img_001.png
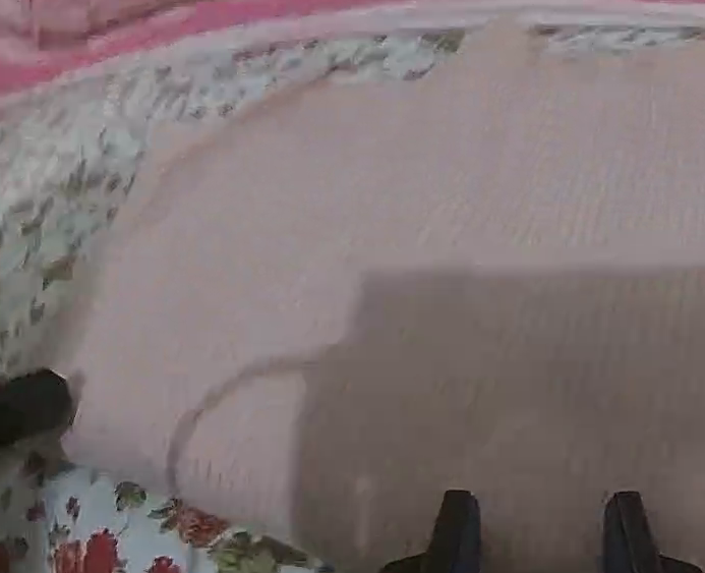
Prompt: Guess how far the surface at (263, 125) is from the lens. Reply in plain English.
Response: Estimated at 258 millimetres.

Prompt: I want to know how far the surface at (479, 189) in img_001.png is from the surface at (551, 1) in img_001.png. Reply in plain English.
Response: Looks like 261 millimetres.

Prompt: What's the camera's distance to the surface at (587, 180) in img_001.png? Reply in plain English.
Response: Looks like 188 millimetres.

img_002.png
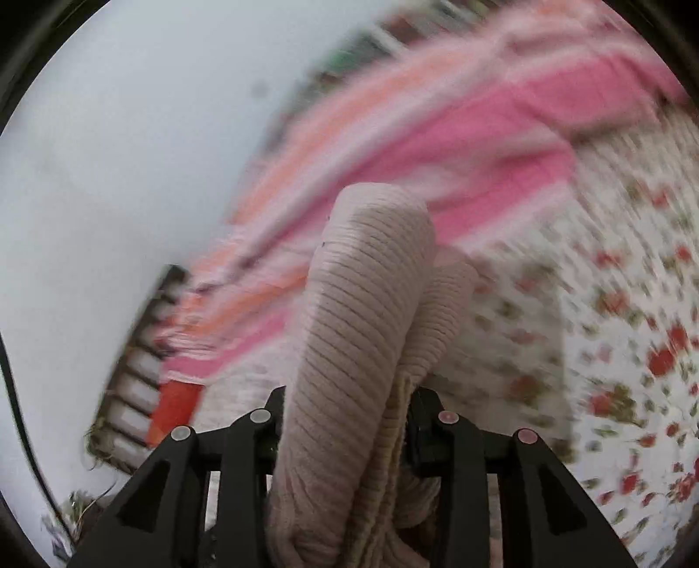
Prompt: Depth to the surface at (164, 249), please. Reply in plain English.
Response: Close to 991 millimetres.

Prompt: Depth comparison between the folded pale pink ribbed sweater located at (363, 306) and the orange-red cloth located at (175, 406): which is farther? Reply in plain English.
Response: The orange-red cloth sits farther back.

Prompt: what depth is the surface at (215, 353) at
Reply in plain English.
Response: Around 737 millimetres.

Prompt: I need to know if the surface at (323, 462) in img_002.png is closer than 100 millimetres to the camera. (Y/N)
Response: Y.

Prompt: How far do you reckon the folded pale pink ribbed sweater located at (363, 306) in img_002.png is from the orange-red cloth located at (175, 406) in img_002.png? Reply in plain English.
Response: Around 951 millimetres, point to point.

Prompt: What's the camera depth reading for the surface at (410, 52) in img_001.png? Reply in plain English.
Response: Around 396 millimetres.

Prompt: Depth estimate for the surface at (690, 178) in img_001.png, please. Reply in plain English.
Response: That's 177 millimetres.

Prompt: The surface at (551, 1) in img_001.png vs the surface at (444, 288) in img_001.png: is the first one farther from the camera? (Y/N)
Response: Y.

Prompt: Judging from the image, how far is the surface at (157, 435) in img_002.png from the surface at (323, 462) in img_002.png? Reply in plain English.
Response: It comes to 1051 millimetres.

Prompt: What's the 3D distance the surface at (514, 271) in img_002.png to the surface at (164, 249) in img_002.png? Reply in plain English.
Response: Straight line: 1295 millimetres.

